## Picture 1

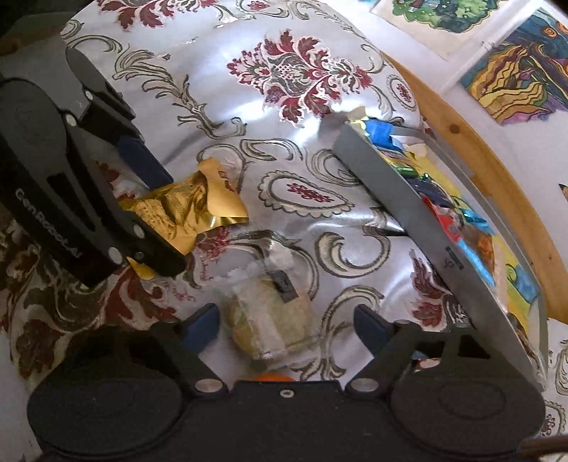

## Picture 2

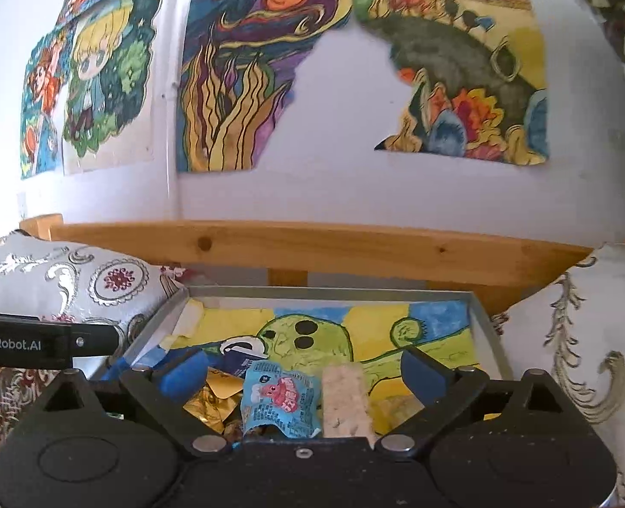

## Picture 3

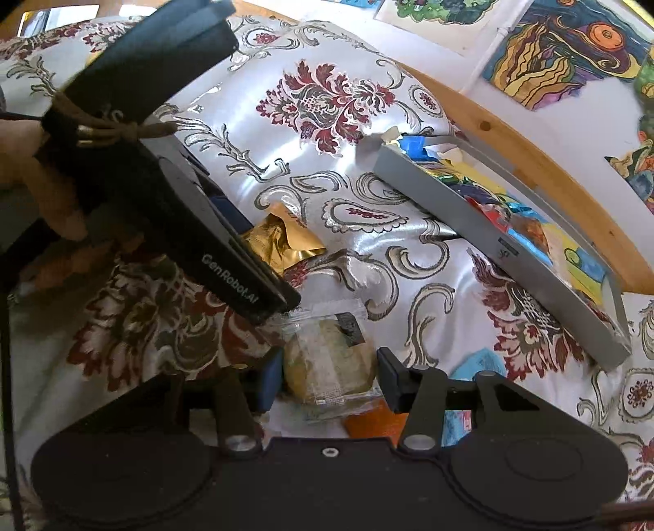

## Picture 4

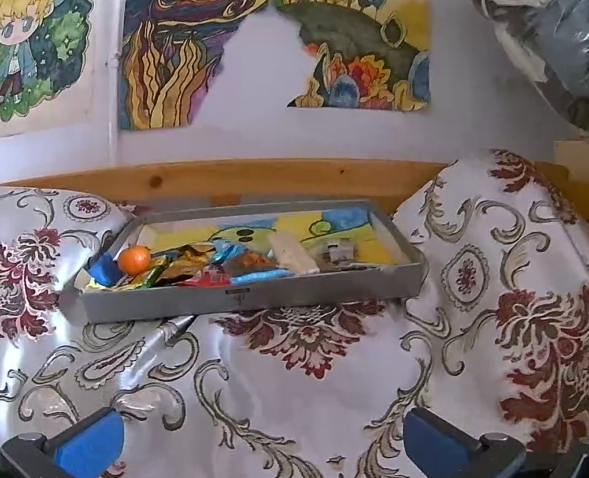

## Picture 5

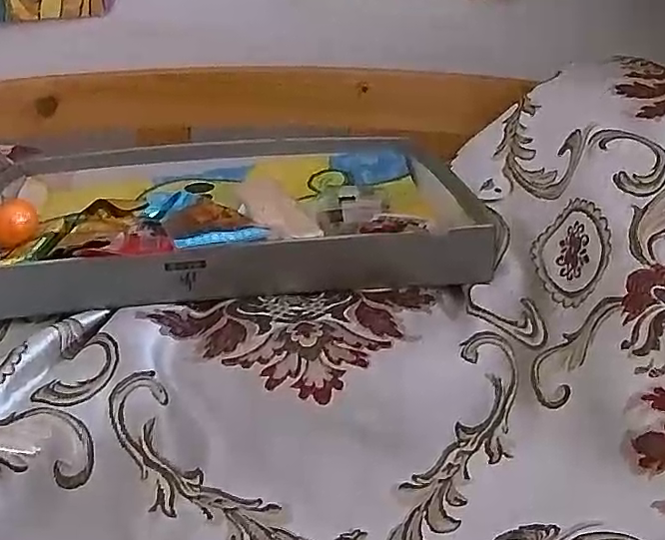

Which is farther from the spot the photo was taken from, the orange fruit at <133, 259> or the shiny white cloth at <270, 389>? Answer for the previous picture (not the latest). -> the orange fruit
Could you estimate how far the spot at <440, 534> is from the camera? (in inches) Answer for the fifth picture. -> ~11.4 inches
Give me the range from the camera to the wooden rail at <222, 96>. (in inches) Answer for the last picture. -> ~25.7 inches
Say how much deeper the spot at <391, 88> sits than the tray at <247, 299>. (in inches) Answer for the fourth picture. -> ~11.0 inches
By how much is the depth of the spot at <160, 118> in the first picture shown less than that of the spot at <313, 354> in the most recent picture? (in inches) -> 7.3 inches
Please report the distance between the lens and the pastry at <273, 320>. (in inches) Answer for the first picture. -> ~5.7 inches
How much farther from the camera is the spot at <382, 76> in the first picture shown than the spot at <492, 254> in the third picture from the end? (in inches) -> 2.3 inches
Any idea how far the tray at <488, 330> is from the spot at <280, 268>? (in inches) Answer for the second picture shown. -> ~9.6 inches
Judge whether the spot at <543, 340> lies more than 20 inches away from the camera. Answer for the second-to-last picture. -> no
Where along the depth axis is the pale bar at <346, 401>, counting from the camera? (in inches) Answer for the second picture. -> ~8.6 inches
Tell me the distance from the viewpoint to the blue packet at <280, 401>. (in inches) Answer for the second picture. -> ~8.7 inches
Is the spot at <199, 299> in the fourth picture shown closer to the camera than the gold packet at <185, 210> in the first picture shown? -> no
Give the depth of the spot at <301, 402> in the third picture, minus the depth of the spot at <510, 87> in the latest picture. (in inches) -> -21.2 inches
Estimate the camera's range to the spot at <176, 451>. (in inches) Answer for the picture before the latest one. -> ~11.2 inches
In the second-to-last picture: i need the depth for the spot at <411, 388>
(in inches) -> ~13.0 inches
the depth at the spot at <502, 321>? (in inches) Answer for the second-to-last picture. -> ~12.6 inches
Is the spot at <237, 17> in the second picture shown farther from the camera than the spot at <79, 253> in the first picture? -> yes
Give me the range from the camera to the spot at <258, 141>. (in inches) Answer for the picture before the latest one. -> ~27.9 inches
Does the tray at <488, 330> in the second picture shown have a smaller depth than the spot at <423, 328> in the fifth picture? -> yes
